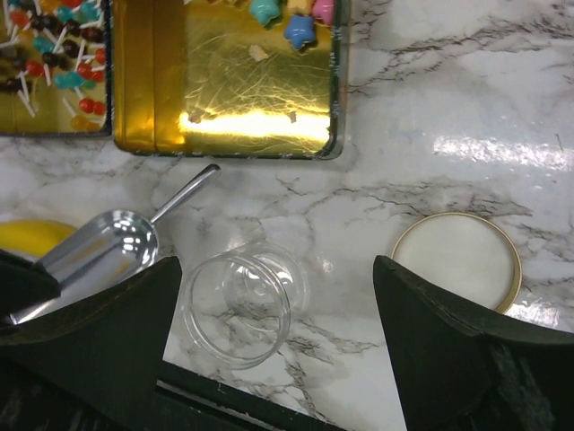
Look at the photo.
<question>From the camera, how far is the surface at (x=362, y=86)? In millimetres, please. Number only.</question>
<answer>260</answer>
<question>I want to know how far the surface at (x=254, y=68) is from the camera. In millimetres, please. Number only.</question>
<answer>279</answer>
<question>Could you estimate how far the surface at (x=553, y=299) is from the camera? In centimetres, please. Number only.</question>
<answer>24</answer>
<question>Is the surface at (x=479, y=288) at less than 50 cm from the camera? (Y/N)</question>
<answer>Y</answer>
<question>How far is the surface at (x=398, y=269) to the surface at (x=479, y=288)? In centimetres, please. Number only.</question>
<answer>17</answer>
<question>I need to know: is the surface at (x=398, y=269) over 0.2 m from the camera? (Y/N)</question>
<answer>N</answer>
